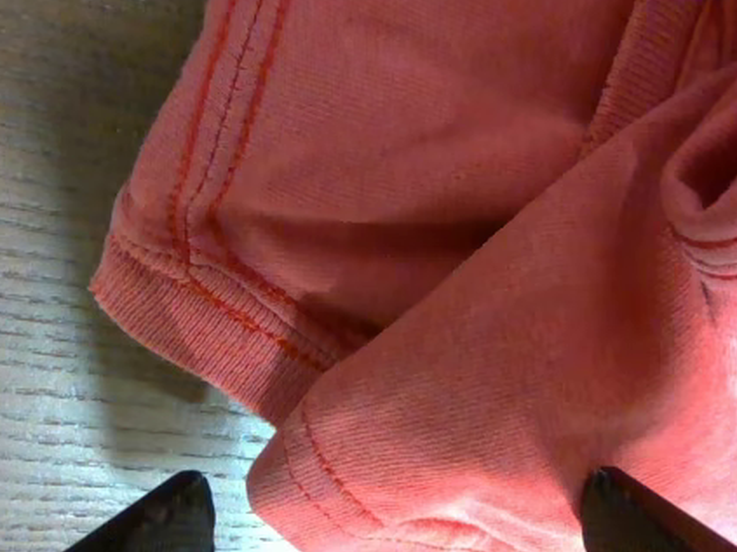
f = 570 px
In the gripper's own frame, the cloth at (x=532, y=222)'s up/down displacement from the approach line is 4.4 centimeters up.
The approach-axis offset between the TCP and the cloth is 1.5 centimeters.
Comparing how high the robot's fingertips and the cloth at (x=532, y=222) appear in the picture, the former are lower.
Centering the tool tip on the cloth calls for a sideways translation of 2.2 centimeters right.
